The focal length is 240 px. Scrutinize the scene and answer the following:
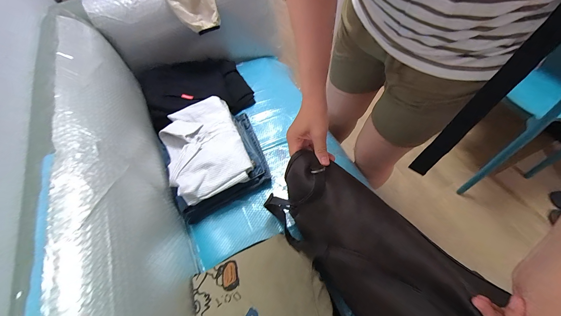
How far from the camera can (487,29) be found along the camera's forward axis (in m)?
0.320

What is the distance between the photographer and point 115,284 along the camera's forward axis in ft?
0.928

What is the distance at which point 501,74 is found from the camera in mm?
325

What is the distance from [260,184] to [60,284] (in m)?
0.410

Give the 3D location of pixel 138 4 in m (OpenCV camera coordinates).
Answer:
(-0.382, -0.412, 0.635)

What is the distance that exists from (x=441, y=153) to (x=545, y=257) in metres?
0.207

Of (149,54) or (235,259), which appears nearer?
(235,259)

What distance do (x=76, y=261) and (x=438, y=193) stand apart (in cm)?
120.3

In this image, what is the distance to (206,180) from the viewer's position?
0.549 meters

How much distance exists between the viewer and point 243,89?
31.03 inches

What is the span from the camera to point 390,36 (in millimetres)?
428

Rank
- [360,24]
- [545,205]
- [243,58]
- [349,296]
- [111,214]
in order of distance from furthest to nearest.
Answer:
1. [545,205]
2. [243,58]
3. [360,24]
4. [349,296]
5. [111,214]

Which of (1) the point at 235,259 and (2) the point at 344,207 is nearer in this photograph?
(2) the point at 344,207

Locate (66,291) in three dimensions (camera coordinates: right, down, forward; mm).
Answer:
(-233, 145, 256)

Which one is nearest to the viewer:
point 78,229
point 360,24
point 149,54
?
point 78,229

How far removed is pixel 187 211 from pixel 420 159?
51.3 centimetres

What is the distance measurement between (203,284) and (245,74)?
668 mm

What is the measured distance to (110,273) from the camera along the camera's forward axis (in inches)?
11.31

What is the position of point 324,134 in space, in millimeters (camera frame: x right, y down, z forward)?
(73, -40, 392)

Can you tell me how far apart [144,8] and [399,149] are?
78.0 centimetres

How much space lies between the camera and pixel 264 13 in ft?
2.554

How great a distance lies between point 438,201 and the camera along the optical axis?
1023mm
